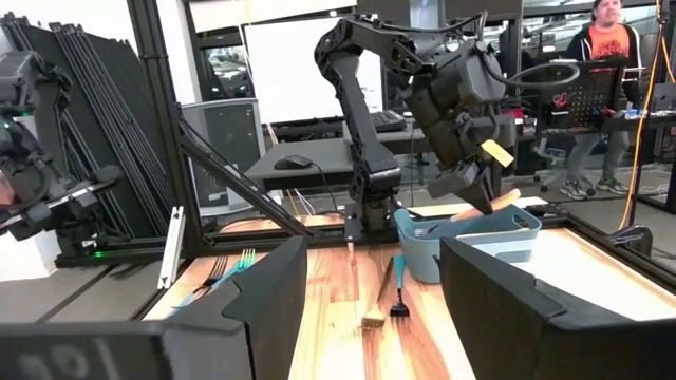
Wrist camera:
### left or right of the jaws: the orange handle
Right

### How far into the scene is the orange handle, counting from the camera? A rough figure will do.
Approx. 0.49 metres

